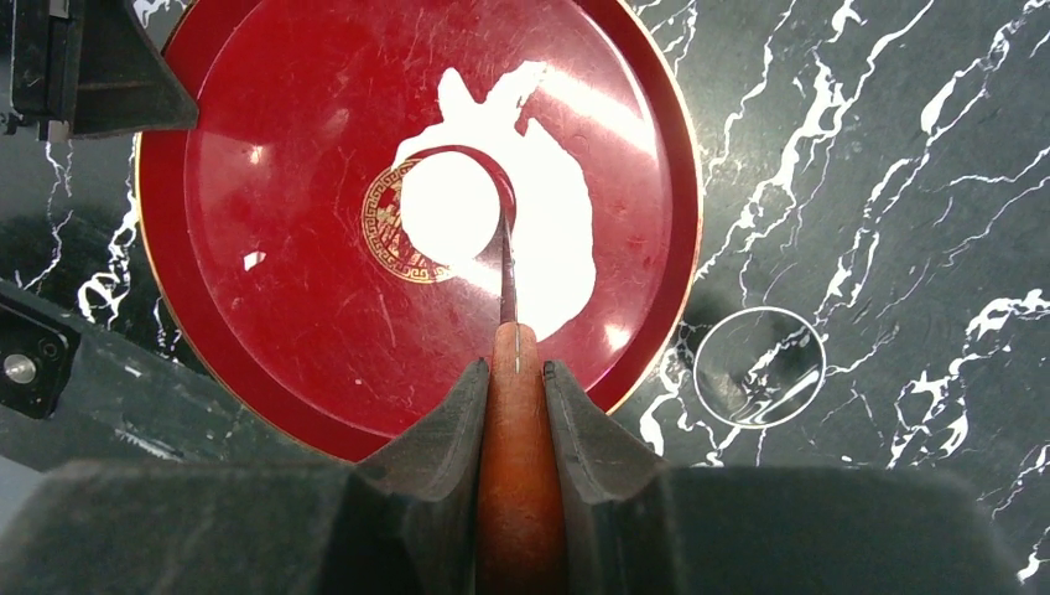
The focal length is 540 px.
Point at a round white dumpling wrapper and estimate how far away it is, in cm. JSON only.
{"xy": [450, 197], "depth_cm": 30.0}
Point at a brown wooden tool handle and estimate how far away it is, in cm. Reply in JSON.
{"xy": [519, 492], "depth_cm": 9.3}
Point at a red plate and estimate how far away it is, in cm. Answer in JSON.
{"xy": [337, 327], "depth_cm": 32.4}
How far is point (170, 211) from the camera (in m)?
0.303
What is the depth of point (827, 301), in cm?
30.9
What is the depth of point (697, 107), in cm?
28.5
